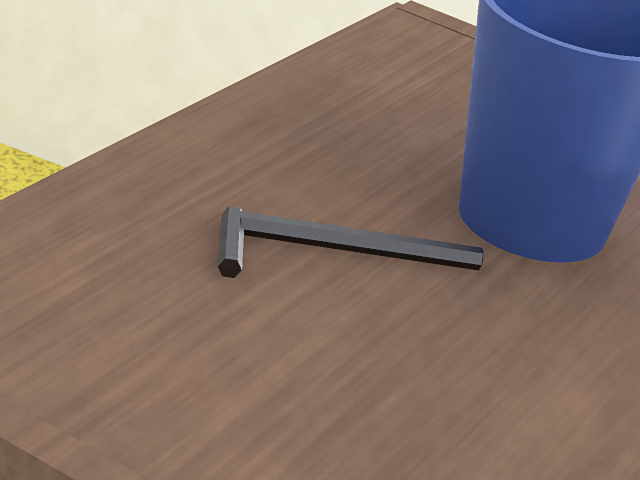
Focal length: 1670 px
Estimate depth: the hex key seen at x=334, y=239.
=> ~50.8cm
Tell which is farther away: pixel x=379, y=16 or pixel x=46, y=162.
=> pixel x=46, y=162
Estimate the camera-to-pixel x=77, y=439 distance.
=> ~40.8cm
